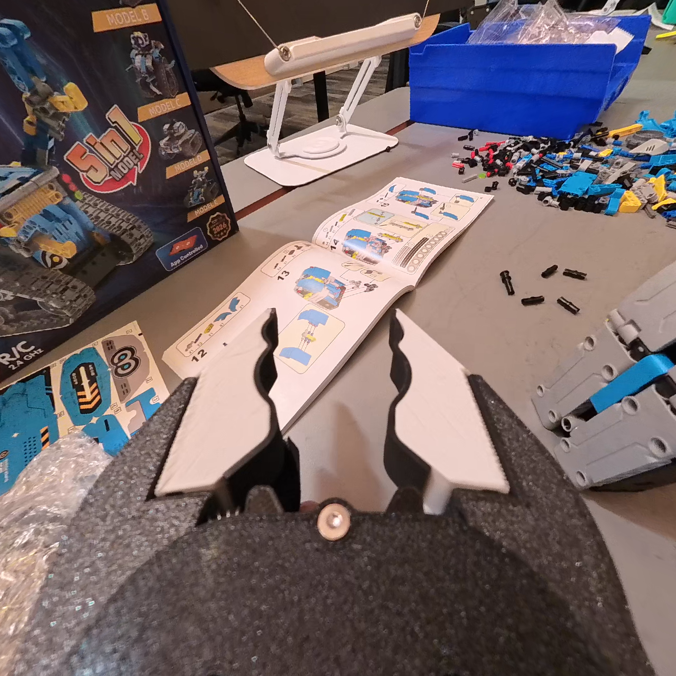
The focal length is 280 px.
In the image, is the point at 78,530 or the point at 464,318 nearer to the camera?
the point at 78,530

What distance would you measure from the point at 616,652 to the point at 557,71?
564mm

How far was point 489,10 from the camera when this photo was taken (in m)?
0.630

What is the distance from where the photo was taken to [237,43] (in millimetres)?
277

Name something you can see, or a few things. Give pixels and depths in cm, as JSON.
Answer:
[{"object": "half-built grey model", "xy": [603, 413], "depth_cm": 12.7}, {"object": "open booklet", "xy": [329, 270], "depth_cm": 25.1}, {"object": "table", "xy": [457, 329], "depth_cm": 22.2}]

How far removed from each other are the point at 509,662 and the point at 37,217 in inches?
12.26

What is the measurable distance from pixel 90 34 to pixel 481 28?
56.4cm

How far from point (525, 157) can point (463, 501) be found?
47.8 centimetres

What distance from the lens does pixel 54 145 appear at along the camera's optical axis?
18.9 cm

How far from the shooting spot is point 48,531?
4.81 inches

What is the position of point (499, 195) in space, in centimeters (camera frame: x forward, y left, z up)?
(33.8, -19.3, 17.0)

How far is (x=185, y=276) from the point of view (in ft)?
0.974

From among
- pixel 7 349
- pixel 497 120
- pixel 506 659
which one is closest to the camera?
pixel 506 659

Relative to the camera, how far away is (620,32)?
370 millimetres

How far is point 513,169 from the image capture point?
364 mm

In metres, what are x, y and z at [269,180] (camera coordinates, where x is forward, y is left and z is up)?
(0.425, 0.102, 0.236)

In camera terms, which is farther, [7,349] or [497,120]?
[497,120]

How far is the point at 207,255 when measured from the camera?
317 millimetres
